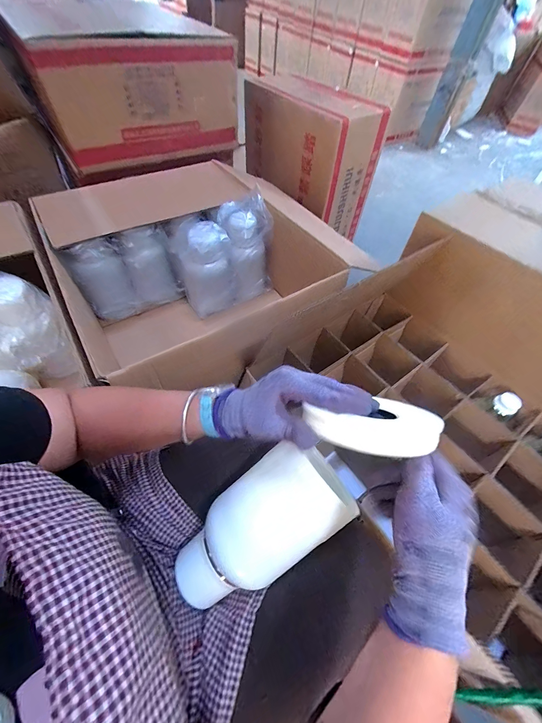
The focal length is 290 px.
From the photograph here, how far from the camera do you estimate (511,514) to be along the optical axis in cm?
48.5

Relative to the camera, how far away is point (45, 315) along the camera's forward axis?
61.7 centimetres

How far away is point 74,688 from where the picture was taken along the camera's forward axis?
15.2 centimetres

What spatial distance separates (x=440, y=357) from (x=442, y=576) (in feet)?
2.043

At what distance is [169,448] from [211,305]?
498 millimetres

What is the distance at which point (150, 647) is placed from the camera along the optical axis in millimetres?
209

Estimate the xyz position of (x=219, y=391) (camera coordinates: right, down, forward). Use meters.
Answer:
(-0.059, 0.035, 0.325)

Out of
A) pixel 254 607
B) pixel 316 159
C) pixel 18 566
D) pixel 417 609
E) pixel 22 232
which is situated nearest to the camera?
pixel 18 566

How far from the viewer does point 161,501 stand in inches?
16.00

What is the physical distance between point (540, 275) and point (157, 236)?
0.850 meters

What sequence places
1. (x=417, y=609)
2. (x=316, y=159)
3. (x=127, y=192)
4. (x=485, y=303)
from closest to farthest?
(x=417, y=609)
(x=485, y=303)
(x=127, y=192)
(x=316, y=159)

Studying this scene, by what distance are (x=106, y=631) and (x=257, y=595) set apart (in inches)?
8.84

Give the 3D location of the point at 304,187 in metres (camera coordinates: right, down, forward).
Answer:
(0.130, -0.670, 1.101)

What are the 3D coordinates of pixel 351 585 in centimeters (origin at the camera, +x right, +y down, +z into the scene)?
(10.0, 27.7, 35.3)

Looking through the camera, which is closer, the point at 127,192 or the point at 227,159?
the point at 127,192

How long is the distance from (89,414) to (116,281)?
0.551m

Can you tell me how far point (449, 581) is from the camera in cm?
21.1

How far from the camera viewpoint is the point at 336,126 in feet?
2.911

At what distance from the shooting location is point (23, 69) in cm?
53.1

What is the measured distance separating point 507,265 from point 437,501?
0.555 m

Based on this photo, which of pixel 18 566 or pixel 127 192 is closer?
pixel 18 566

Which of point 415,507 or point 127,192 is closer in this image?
point 415,507

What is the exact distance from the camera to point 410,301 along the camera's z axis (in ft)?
2.312
